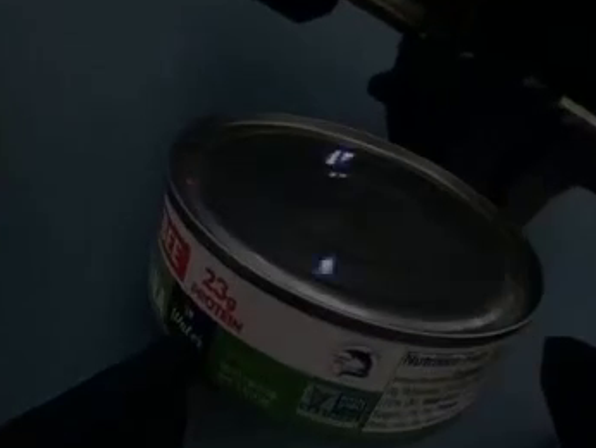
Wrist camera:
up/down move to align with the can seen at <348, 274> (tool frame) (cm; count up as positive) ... +1.7
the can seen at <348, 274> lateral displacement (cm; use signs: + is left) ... +0.5
